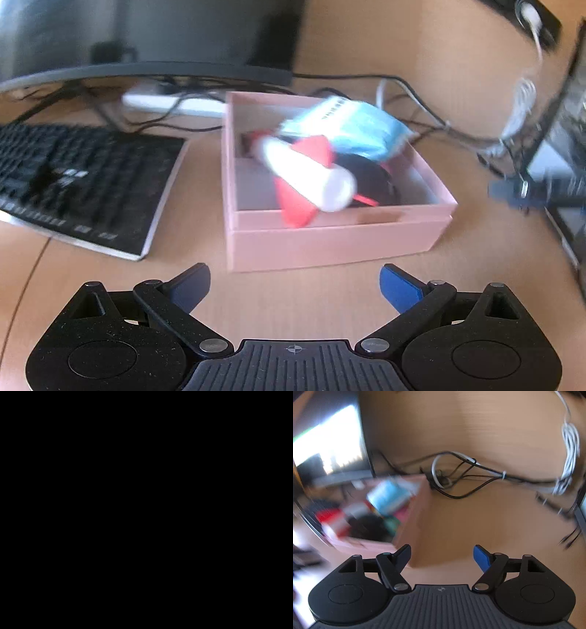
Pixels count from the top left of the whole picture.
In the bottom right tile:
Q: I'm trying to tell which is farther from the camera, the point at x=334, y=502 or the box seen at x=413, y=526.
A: the point at x=334, y=502
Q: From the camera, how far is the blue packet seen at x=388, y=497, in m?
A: about 0.246 meters
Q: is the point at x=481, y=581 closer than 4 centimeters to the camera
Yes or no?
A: no
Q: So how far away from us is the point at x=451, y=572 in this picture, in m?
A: about 0.197 meters
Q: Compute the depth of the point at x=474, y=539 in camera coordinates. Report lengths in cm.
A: about 23.7 centimeters
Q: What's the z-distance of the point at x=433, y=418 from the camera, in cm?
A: about 29.3 centimeters
